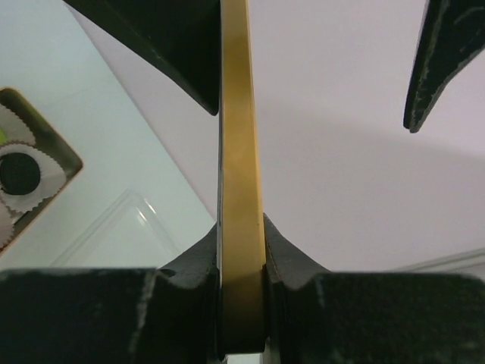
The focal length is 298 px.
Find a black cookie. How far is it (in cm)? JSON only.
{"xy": [19, 174], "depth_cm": 32.3}
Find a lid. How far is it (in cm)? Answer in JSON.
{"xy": [241, 152], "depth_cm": 9.1}
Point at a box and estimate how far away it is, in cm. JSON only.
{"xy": [53, 152], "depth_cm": 35.8}
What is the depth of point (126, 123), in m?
0.553
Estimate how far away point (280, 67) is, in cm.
52.3
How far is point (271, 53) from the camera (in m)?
0.513
